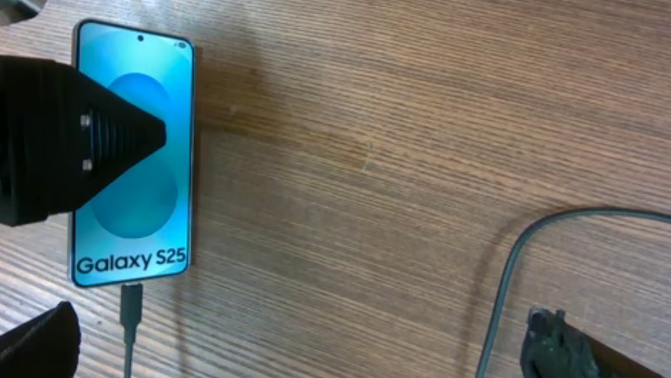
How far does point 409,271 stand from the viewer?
0.884 feet

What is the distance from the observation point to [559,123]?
0.254m

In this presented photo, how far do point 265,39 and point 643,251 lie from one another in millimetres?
237

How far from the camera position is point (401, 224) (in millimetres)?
268

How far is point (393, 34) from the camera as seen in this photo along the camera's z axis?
0.262 m

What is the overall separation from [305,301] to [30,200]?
0.160 meters

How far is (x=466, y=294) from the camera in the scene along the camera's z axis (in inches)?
10.47

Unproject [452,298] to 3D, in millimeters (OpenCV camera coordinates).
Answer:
(65, 61, 267)

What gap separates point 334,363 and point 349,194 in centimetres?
10.0

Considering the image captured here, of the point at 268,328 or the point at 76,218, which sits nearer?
the point at 76,218

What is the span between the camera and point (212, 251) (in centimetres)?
28.5

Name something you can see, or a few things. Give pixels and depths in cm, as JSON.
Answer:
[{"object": "phone", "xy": [141, 206], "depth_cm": 26.0}]

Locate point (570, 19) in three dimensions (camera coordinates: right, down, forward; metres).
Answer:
(0.125, -0.090, 0.249)

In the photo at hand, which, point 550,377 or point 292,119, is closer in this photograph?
point 550,377

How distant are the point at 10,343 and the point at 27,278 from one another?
28.8 centimetres

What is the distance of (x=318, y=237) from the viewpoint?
27.6 centimetres

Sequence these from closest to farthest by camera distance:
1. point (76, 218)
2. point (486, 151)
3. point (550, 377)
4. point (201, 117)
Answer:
point (550, 377)
point (76, 218)
point (486, 151)
point (201, 117)

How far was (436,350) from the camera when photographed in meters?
0.270
